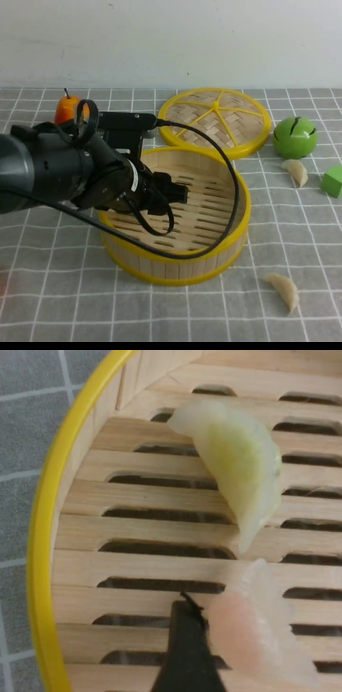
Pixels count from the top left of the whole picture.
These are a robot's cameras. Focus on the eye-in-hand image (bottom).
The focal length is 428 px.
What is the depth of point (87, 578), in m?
0.164
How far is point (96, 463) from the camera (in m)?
0.175
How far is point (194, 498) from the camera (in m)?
0.173
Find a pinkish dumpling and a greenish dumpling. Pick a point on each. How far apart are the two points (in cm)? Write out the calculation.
Pinkish dumpling: pixel (251, 631), depth ≈ 14.9 cm
Greenish dumpling: pixel (235, 469), depth ≈ 16.1 cm
Offset in the image plane ≈ 5.8 cm
Depth offset = 16.1 - 14.9 = 1.2 cm
Straight-line distance = √(offset in the image plane² + depth offset²) = √(5.8² + 1.2²) = 5.9 cm
